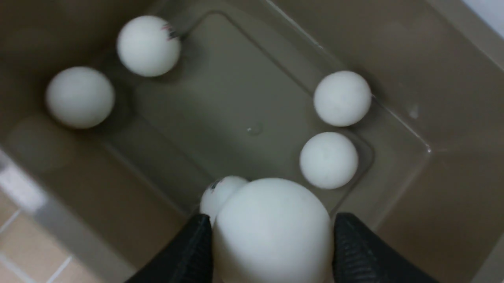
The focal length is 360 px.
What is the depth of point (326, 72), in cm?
27.5
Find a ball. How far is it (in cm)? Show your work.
Position in the image: (341, 96)
Opposite edges: (316, 111), (368, 85)
Apparent span = sqrt((368 - 316)^2 + (111 - 85)^2) = 58 px
Physical span: about 3.9 cm
Depth = focal length * physical span / apparent span = 360 * 3.9 / 58 = 24.2 cm
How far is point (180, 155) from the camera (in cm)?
25.5
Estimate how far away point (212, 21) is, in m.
0.268
